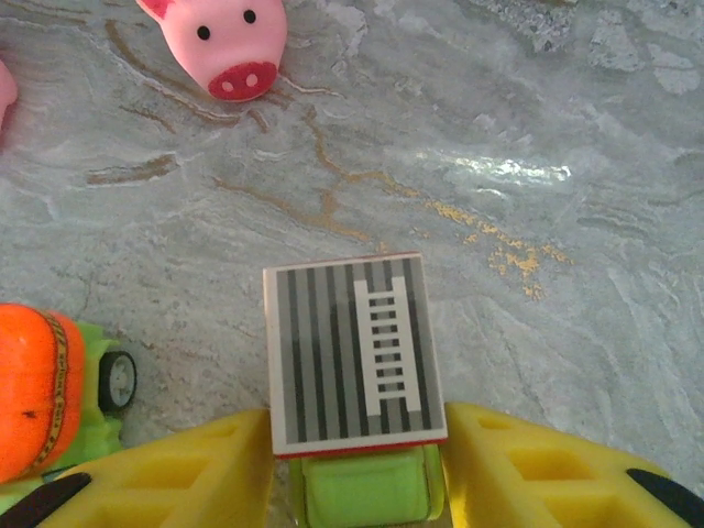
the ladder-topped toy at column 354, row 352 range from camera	65 millimetres
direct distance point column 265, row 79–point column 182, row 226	43 millimetres
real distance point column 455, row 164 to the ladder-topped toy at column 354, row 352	66 millimetres
